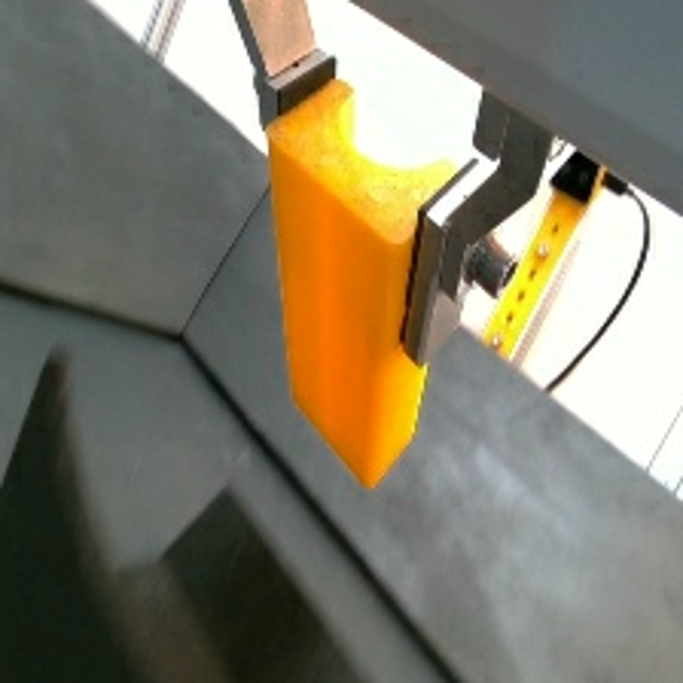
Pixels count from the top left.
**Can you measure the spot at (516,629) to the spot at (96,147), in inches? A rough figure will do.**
16 inches

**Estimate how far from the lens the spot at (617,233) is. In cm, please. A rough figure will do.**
I'd say 49 centimetres.

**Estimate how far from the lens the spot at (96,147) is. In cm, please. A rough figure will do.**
Somewhere near 39 centimetres.

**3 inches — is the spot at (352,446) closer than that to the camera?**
no

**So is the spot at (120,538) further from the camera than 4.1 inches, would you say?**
yes

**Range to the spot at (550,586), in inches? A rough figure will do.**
Roughly 12 inches.

